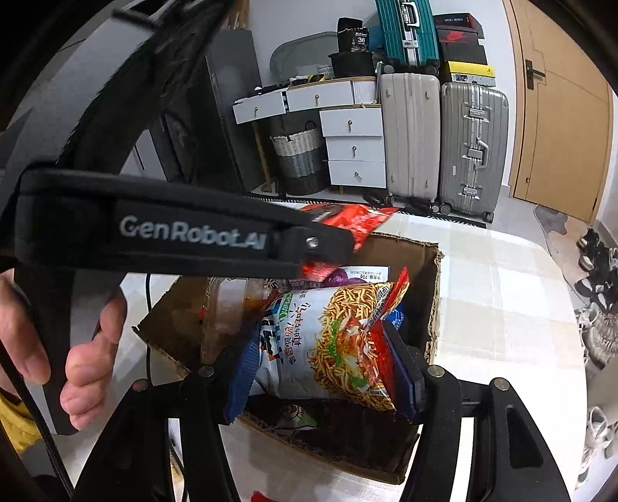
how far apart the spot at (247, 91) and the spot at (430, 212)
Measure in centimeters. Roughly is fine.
Close to 182 cm.
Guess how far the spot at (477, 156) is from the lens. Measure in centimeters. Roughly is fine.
The spot at (477, 156) sits about 109 cm away.
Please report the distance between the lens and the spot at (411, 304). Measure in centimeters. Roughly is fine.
It's about 20 cm away.
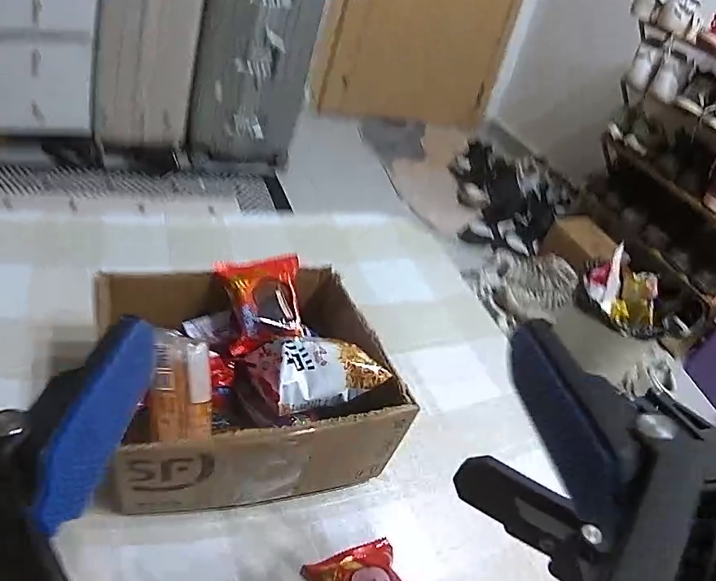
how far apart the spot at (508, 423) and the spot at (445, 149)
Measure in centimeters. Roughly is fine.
Close to 253 cm.
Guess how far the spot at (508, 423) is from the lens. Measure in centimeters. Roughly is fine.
The spot at (508, 423) sits about 59 cm away.
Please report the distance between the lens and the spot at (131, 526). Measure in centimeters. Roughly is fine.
It's about 39 cm away.
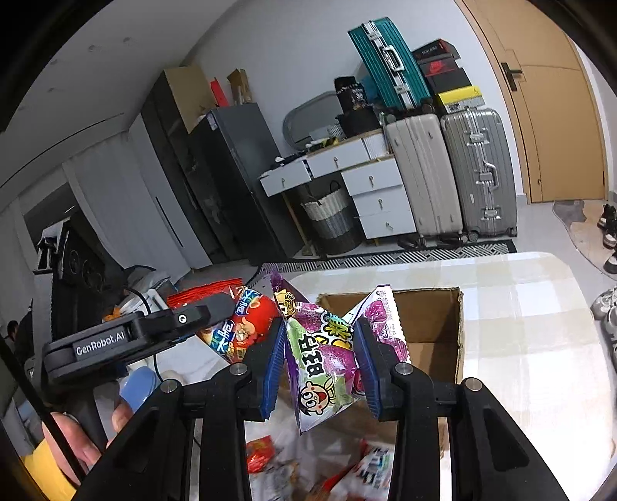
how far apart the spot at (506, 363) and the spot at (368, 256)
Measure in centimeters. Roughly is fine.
Close to 163 cm.
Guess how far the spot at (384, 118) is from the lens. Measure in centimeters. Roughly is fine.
The spot at (384, 118) sits about 128 cm away.
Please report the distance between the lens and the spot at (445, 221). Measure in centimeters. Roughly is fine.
It's about 151 cm away.
